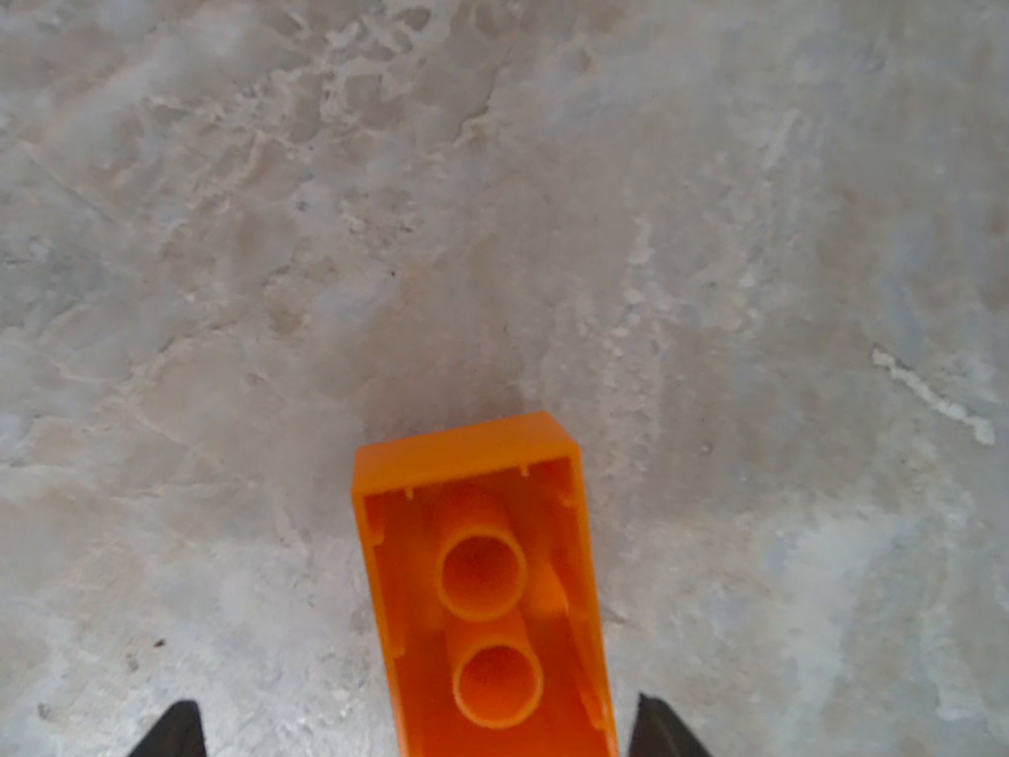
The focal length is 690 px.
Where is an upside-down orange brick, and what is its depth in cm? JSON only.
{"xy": [482, 614], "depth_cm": 10.1}
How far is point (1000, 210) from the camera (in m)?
0.12
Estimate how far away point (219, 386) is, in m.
0.12
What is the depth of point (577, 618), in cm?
10.4
